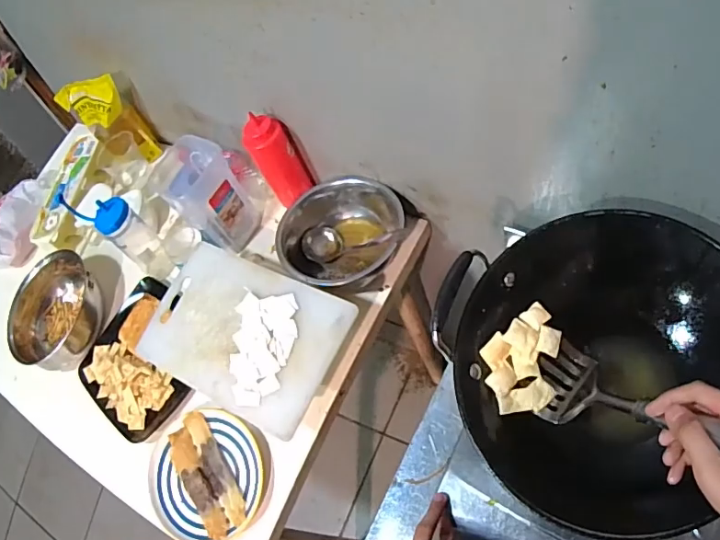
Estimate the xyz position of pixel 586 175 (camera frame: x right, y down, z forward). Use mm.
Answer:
(244, -110, 586)

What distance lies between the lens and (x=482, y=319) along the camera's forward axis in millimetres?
514

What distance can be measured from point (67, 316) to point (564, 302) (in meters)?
0.877

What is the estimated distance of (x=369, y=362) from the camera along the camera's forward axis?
61.49 inches

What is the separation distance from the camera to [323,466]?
1.490m

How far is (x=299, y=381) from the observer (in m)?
0.689

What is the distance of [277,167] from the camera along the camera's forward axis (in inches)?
33.79

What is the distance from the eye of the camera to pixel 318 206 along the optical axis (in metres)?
0.864

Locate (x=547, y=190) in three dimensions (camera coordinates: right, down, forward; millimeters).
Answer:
(221, -100, 655)

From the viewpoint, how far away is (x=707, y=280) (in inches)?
19.13

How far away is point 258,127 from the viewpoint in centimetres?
79.6

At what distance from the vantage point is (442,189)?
0.778m

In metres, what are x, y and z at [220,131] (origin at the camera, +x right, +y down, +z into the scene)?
(-0.252, -0.245, 0.961)

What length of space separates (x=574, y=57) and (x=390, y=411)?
3.866 ft

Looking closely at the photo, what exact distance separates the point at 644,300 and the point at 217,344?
53.6 cm

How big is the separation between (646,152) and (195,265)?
626 mm
